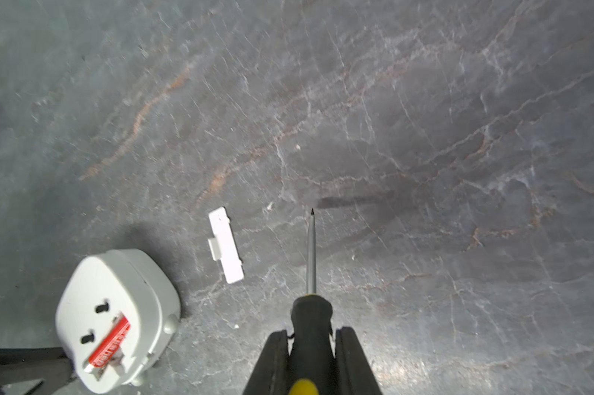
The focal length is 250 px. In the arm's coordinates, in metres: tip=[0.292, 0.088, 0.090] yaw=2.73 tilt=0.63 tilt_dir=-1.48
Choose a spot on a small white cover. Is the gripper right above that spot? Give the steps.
Small white cover: pixel (225, 244)
Spot straight below the gripper: (351, 297)
Error right in the picture ≈ -0.104 m
Error up in the picture ≈ 0.032 m
Picture right, in the arm's axes = (cos(yaw), sin(yaw)) = (cos(2.73), sin(2.73)) = (-0.916, 0.400)
Picture up, in the arm's axes = (-sin(yaw), cos(yaw)) = (-0.400, -0.916)
Move = error right × picture right + error up × picture up = -0.104 × (-0.916, 0.400) + 0.032 × (-0.400, -0.916) = (0.082, -0.071) m
Target = tip + move = (0.292, 0.088) + (0.082, -0.071) = (0.374, 0.017) m
Length of the move = √(0.082² + (-0.071)²) = 0.108 m
Lined up (within 0.02 m)? 0.108 ≥ 0.02, so no
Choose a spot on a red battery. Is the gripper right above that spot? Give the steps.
Red battery: pixel (110, 342)
Spot straight below the gripper: (351, 297)
Error right in the picture ≈ -0.183 m
Error up in the picture ≈ -0.041 m
Picture right, in the arm's axes = (cos(yaw), sin(yaw)) = (cos(2.73), sin(2.73)) = (-0.916, 0.400)
Picture up, in the arm's axes = (-sin(yaw), cos(yaw)) = (-0.400, -0.916)
Move = error right × picture right + error up × picture up = -0.183 × (-0.916, 0.400) + (-0.041) × (-0.400, -0.916) = (0.184, -0.036) m
Target = tip + move = (0.292, 0.088) + (0.184, -0.036) = (0.476, 0.052) m
Length of the move = √(0.184² + (-0.036)²) = 0.187 m
Lined up (within 0.02 m)? 0.187 ≥ 0.02, so no
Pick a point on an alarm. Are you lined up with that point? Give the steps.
Alarm: pixel (125, 279)
Spot straight below the gripper: (351, 297)
Error right in the picture ≈ -0.177 m
Error up in the picture ≈ 0.005 m
Picture right, in the arm's axes = (cos(yaw), sin(yaw)) = (cos(2.73), sin(2.73)) = (-0.916, 0.400)
Picture up, in the arm's axes = (-sin(yaw), cos(yaw)) = (-0.400, -0.916)
Move = error right × picture right + error up × picture up = -0.177 × (-0.916, 0.400) + 0.005 × (-0.400, -0.916) = (0.160, -0.075) m
Target = tip + move = (0.292, 0.088) + (0.160, -0.075) = (0.452, 0.013) m
Length of the move = √(0.160² + (-0.075)²) = 0.177 m
Lined up (within 0.02 m)? 0.177 ≥ 0.02, so no
